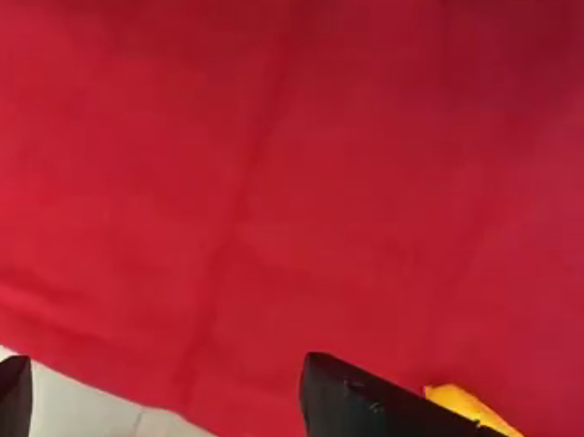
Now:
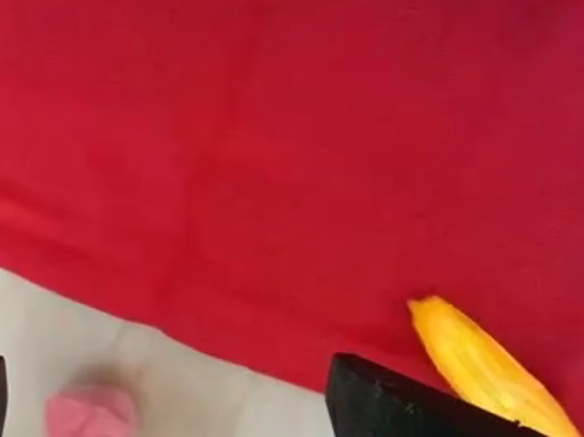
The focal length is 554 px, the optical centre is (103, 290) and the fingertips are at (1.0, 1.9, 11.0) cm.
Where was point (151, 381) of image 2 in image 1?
out of view
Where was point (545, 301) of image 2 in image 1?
[556, 388]
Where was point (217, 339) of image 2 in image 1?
[235, 423]
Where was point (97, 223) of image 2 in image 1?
[114, 312]
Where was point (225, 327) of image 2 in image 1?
[243, 413]
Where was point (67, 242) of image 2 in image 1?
[83, 329]
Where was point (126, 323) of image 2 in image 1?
[145, 409]
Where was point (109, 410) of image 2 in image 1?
out of view
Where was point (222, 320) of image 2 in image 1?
[239, 406]
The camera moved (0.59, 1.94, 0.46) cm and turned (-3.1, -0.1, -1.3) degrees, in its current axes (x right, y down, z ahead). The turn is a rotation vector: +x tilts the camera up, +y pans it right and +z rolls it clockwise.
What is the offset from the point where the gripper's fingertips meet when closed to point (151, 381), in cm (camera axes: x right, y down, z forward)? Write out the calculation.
Same point in image 1: out of view, so can't triangulate
Estimated depth ≈ 18.8 cm
Right of the camera = (x − centre x) × depth / focal length = (151 − 103) × 18.8 / 554 = 1.6 cm
Down from the camera = (y − centre y) × depth / focal length = (381 − 290) × 18.8 / 554 = 3.1 cm
Offset = (right, down, depth) − fingertips = (1.6, 3.1, 18.8) − (1.0, 1.9, 11.0) = (0.6, 1.2, 7.8) cm
Between the fingers? no
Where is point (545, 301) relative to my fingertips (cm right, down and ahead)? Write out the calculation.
Same point in image 1: (556, 388)
Lens distortion: small
With the camera's turn undone = (556, 388) rotated by (3.1, 0.1, 1.3) degrees = (552, 368)
Parallax in y = 368 − 301 = 67 px
Pixels from centre = 368 − 290 = 78 px
Depth = (focal length × move down − pixels from centre × move ahead) / parallax = (554 × 1.94 − 78 × 0.46) / 67 = (1074.76 − 35.88) / 67 = 1038.88 / 67 = 15.5 cm
Right of the camera ≈ 12.6 cm
Down from the camera ≈ 0.3 cm
Offset = (right, down, depth) − fingertips = (12.6, 0.3, 15.5) − (1.0, 1.9, 11.0) = (11.6, -1.6, 4.5) cm
Between the fingers? no
